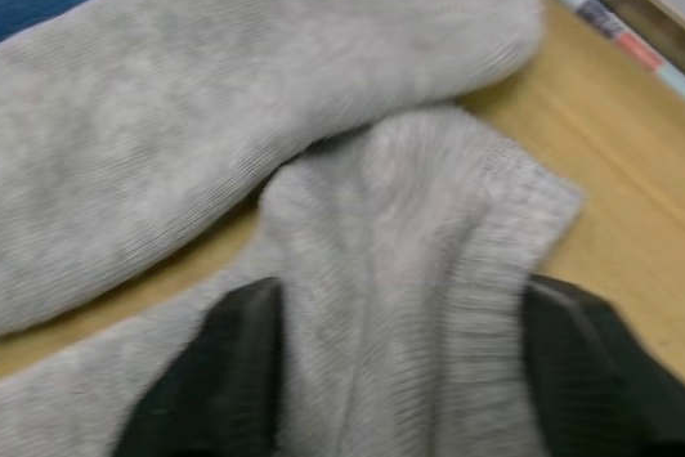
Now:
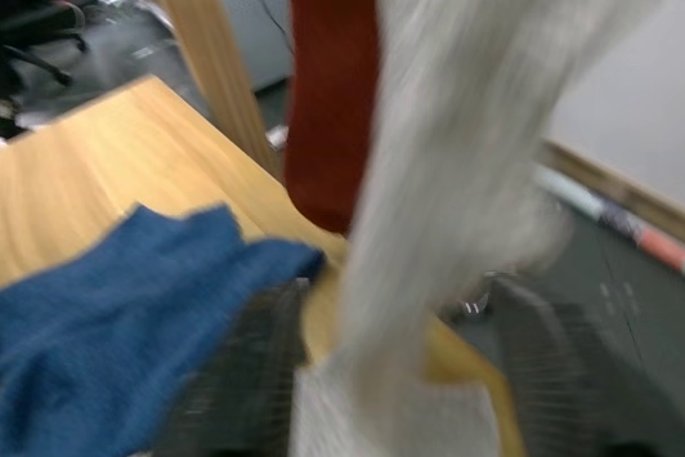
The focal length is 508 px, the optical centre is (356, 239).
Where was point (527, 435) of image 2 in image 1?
on the gripper
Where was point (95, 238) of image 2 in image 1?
out of view
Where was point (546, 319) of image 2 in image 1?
on the gripper
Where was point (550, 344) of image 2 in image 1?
on the gripper
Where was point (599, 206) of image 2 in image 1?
[581, 0]
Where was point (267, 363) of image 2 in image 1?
on the gripper
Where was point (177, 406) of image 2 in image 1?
on the gripper
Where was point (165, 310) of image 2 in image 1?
out of view
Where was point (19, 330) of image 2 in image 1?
out of view
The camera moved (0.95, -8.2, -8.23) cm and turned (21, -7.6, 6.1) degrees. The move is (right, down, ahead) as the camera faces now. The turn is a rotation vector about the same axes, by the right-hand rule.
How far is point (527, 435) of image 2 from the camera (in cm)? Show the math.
Match in image 1: it moves with the camera, so can't triangulate
Estimated depth ≈ 8.2 cm
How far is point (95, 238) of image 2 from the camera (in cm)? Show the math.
Match in image 1: out of view, so can't triangulate
Estimated depth ≈ 35.4 cm
